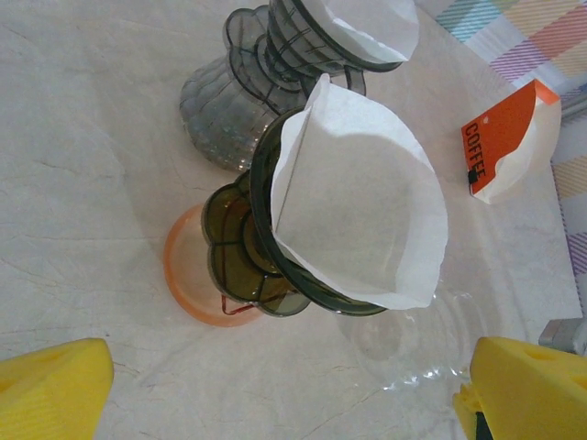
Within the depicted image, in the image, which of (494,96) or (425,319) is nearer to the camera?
(425,319)

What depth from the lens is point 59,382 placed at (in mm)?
73

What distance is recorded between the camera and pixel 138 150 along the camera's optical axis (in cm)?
29.2

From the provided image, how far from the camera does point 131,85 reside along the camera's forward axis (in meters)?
0.30

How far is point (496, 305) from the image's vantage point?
52.1cm

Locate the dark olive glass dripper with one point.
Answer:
(241, 257)

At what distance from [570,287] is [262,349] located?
66.8 cm

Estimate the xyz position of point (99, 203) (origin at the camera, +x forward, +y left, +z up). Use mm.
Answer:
(265, 140, 13)

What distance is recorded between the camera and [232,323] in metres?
0.29

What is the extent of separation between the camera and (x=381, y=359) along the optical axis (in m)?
0.37

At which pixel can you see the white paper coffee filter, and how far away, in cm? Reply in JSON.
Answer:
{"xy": [358, 202], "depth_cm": 20.7}

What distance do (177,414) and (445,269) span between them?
36.9 centimetres

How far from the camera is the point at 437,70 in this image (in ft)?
2.02

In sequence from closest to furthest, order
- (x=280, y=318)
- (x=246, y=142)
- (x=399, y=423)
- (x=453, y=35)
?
(x=246, y=142)
(x=280, y=318)
(x=399, y=423)
(x=453, y=35)

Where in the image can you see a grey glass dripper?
(220, 110)

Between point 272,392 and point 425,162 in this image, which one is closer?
point 425,162

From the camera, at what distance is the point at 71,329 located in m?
0.24

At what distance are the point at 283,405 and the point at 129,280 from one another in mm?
164

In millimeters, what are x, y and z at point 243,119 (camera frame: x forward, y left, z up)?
(277, 34, 78)

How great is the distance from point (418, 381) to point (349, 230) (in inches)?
10.82
